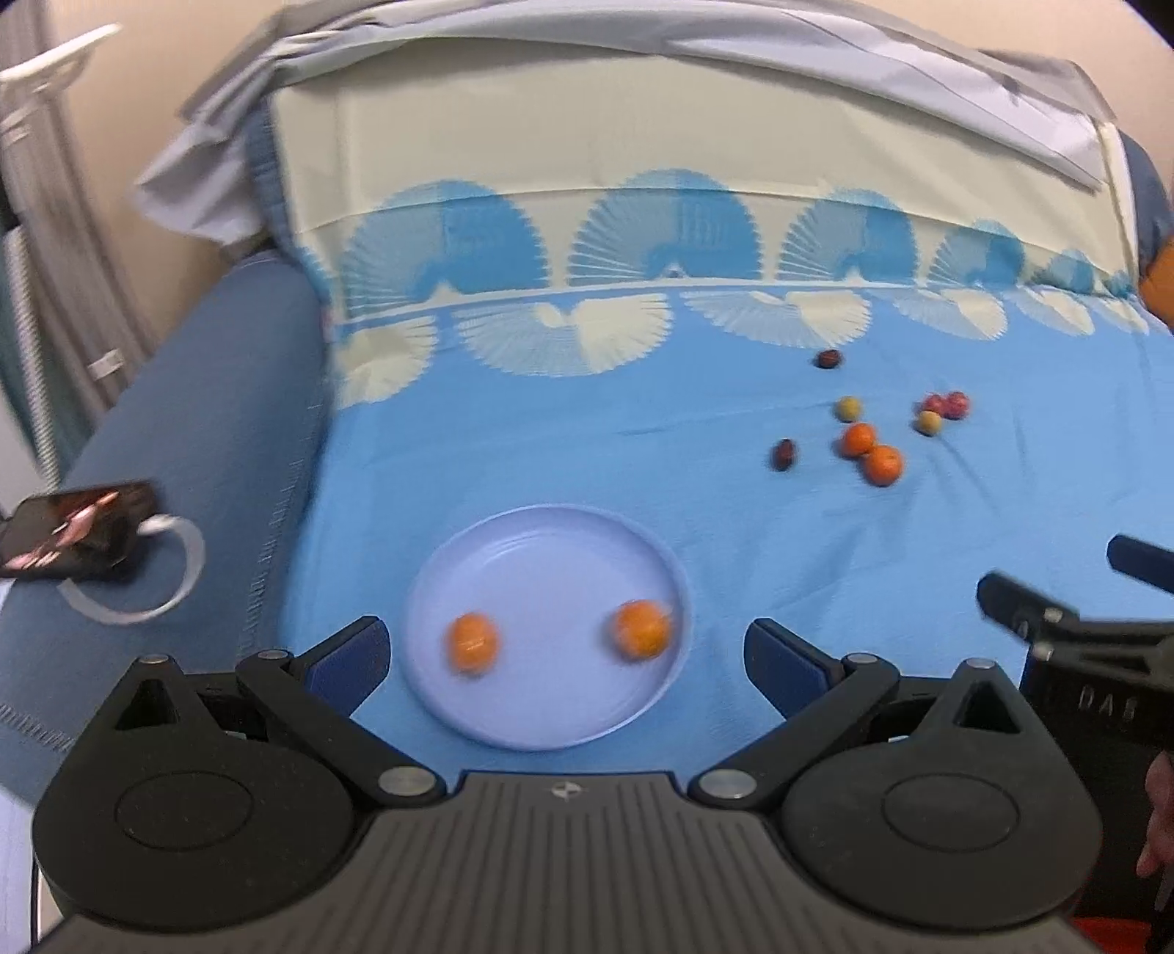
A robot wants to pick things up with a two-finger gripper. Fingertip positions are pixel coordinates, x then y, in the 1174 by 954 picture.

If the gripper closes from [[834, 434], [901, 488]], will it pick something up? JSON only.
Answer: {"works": true}

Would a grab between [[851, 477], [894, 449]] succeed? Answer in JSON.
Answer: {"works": true}

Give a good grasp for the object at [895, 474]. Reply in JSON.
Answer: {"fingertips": [[837, 434], [904, 484]]}

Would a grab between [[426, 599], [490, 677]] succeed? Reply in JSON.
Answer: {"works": false, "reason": "too_narrow"}

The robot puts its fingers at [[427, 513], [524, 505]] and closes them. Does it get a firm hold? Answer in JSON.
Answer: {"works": false, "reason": "misses"}

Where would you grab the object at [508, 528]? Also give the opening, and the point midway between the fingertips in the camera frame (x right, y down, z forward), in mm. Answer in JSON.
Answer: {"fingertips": [[398, 651], [512, 628]], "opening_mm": 85, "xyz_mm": [-83, 107, 372]}

